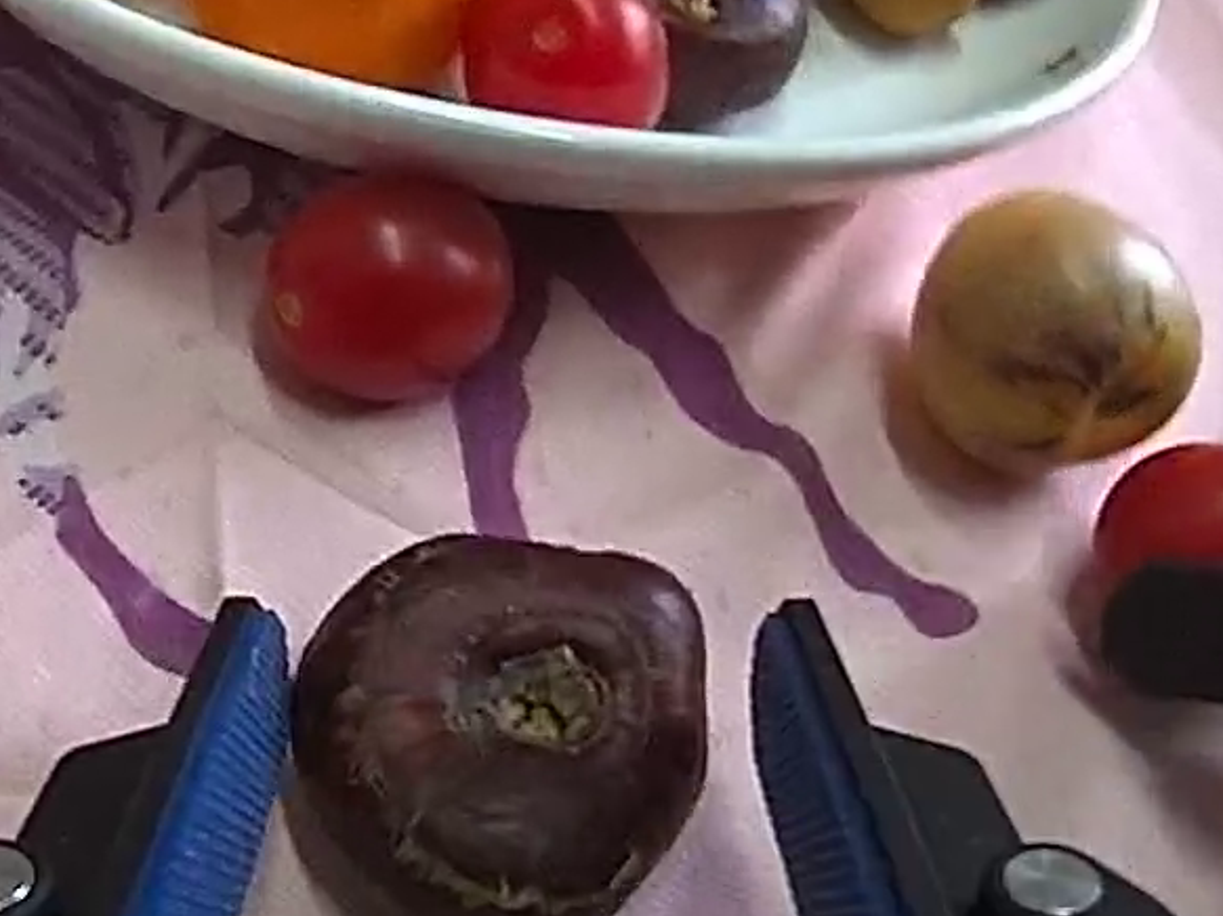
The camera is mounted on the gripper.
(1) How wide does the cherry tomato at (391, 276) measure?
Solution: Somewhere near 3.0 cm.
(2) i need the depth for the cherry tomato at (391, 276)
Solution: It's roughly 15.3 cm from the lens.
